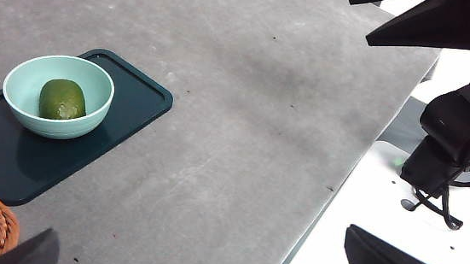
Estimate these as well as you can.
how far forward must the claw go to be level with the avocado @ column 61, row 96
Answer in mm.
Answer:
Estimated 360 millimeters.
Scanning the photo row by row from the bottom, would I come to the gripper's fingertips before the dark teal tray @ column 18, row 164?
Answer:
Yes.
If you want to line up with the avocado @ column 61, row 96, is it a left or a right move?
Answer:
Confirmed: left.
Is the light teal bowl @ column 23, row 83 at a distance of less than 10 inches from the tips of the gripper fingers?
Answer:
No
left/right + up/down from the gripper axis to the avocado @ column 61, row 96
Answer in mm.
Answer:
To center the avocado @ column 61, row 96 on the tool axis, the gripper moves 174 millimeters to the left and 40 millimeters down.
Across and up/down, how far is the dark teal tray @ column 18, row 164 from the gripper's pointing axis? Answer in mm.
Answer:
You'd move 210 millimeters to the left and 104 millimeters down.
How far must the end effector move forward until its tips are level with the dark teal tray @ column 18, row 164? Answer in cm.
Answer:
29.9 centimeters forward.
